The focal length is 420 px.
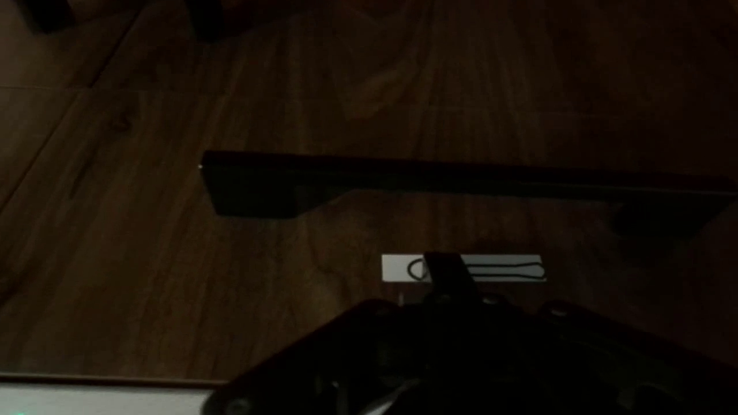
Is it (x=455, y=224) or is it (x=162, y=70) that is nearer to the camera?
(x=455, y=224)

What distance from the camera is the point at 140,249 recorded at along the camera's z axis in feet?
0.679

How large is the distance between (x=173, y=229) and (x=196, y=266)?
0.089 feet

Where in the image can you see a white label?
(508, 268)

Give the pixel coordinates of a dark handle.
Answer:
(460, 178)

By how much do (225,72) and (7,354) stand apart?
0.202 metres

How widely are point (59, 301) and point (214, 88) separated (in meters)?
0.158

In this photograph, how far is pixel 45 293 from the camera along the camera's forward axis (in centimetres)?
19.1

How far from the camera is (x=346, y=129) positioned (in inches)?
10.38

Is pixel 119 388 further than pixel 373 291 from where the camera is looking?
Yes

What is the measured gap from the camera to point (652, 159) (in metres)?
0.258

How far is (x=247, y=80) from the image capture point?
11.39 inches

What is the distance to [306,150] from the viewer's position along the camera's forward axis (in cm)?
25.3

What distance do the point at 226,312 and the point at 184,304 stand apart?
2.0cm

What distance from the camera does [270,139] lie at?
25.7cm

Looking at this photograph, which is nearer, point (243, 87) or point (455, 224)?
point (455, 224)

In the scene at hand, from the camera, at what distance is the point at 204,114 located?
0.879 ft

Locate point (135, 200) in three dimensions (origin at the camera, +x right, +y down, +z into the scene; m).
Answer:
(-0.126, -0.005, 0.225)

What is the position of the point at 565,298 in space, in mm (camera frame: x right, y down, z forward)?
(53, 25, 116)
